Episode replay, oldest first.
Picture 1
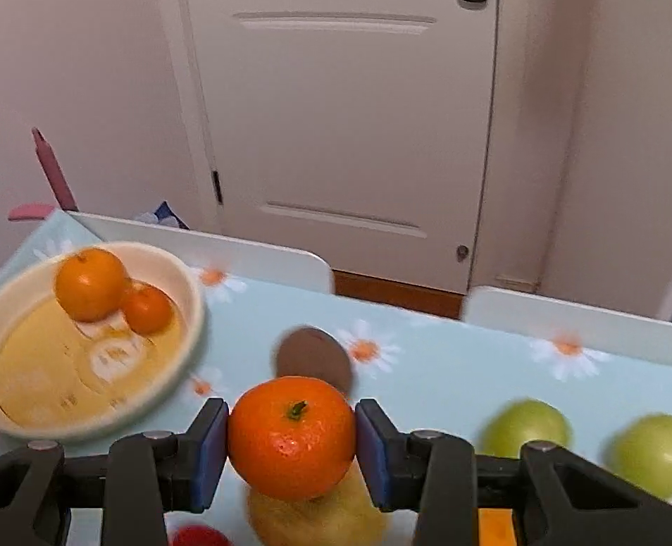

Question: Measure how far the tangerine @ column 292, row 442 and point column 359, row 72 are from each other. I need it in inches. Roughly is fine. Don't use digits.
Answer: Forty-six inches.

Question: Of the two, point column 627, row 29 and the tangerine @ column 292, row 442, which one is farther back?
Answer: Point column 627, row 29.

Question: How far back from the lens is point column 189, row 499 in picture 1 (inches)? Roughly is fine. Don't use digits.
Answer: Four inches.

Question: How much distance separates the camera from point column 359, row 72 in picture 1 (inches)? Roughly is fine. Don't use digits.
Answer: Forty-six inches.

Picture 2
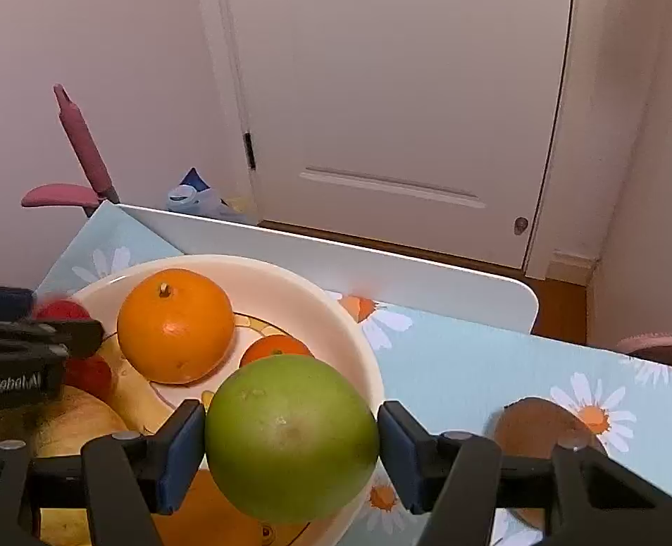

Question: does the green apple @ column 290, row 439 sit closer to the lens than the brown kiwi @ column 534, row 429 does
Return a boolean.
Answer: True

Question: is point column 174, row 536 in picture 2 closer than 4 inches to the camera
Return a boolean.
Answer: False

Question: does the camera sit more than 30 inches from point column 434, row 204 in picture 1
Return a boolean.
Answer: True

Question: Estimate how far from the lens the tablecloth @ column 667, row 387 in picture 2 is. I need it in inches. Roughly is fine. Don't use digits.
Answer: Ten inches.

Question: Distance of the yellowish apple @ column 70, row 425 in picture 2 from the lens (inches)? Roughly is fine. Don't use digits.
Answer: Seven inches.

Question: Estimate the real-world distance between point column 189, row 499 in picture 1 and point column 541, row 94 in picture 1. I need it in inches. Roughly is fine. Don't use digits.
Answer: Forty-six inches.

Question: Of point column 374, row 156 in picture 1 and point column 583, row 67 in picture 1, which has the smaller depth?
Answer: Point column 583, row 67 in picture 1.

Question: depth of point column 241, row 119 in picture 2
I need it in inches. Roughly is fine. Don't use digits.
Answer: Fifty-two inches.

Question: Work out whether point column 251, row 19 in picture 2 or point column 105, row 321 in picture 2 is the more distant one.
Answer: Point column 251, row 19 in picture 2.

